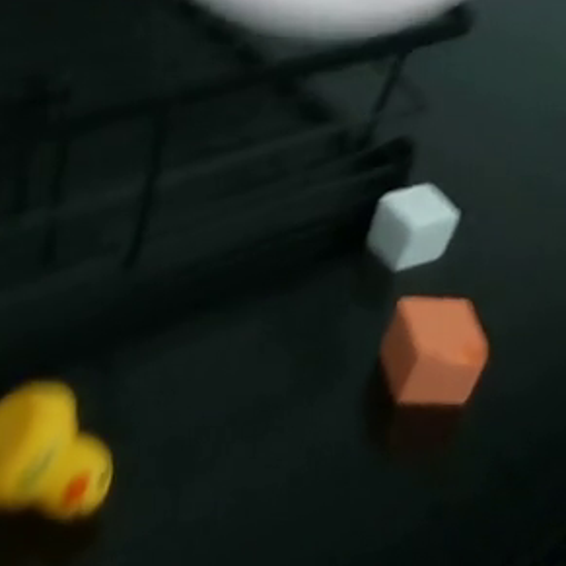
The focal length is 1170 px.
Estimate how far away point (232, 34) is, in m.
0.77
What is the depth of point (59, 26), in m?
0.72
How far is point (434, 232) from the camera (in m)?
0.63
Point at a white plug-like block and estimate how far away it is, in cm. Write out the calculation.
Location: (417, 218)
Opposite edges: (379, 259), (444, 194)
Span in the image = √((444 - 379)² + (259 - 194)²) = 92 px
Real span ≈ 5.0 cm
Distance from the camera = focal length · real span / span in the image = 1170 · 5.0 / 92 = 63.6 cm
